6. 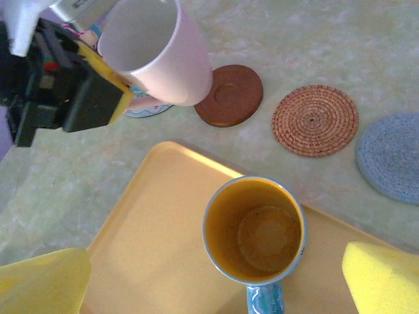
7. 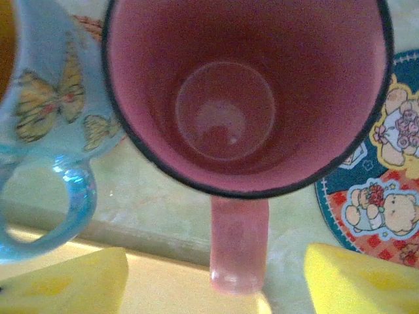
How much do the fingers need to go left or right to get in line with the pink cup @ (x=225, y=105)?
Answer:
0.9 cm to the right.
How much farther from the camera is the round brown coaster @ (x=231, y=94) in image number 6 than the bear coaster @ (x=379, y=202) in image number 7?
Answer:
19.8 cm.
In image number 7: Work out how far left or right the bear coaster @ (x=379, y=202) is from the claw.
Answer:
13.0 cm to the right.
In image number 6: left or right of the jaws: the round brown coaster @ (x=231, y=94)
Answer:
Right.
